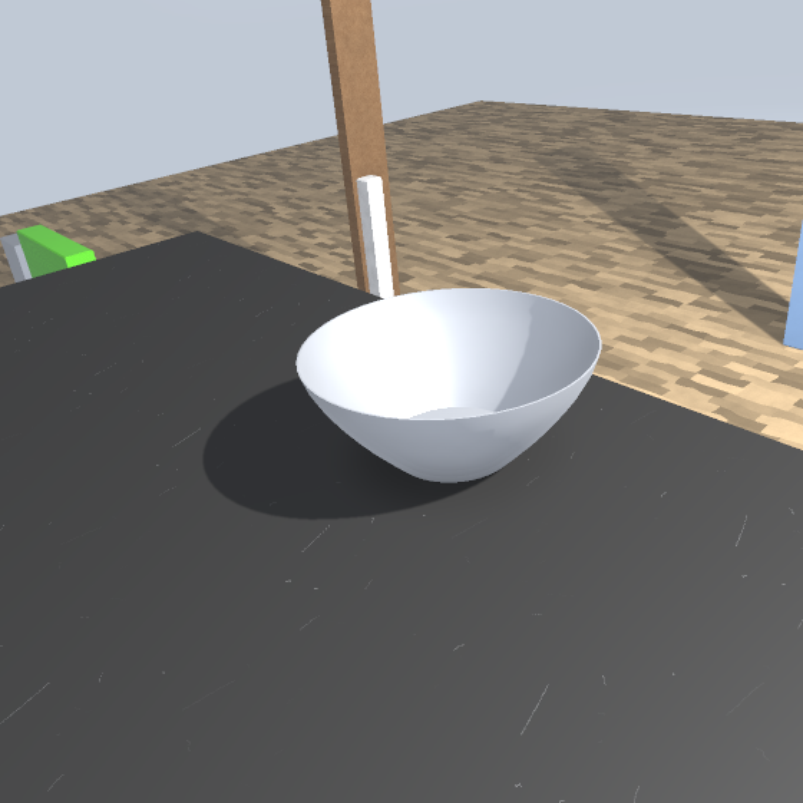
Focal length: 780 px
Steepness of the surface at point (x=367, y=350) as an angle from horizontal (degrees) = 58
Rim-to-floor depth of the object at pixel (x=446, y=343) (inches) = 3.7
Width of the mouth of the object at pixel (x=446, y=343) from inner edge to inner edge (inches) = 9.6
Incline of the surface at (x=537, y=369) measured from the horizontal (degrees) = 53
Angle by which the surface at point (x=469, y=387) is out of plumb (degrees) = 42
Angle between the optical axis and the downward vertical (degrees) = 61
